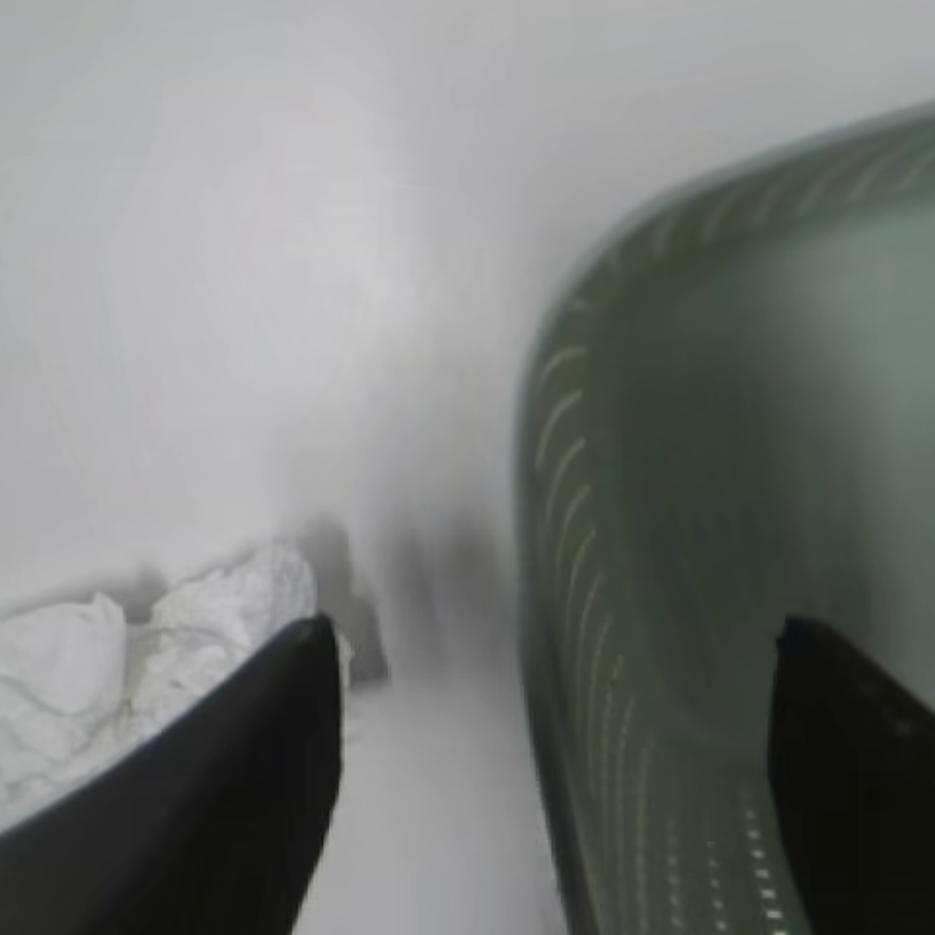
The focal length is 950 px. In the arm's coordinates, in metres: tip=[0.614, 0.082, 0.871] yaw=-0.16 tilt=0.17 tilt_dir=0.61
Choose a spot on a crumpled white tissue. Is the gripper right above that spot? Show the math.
Crumpled white tissue: at (96, 671)
Where the gripper would land: (500, 487)
Gap right in the picture ≈ -0.083 m
Gap up in the picture ≈ -0.032 m
Picture right, in the arm's axes = (cos(yaw), sin(yaw)) = (cos(-0.16), sin(-0.16)) = (0.987, -0.159)
Picture up, in the arm's axes = (-sin(yaw), cos(yaw)) = (0.159, 0.987)
Move = gap right × picture right + gap up × picture up = -0.083 × (0.987, -0.159) + (-0.032) × (0.159, 0.987) = (-0.087, -0.018) m
Target = tip + move = (0.614, 0.082) + (-0.087, -0.018) = (0.527, 0.064) m
Distance to move = √((-0.087)² + (-0.018)²) = 0.089 m
Lined up (within 0.02 m)? 0.089 ≥ 0.02, so no
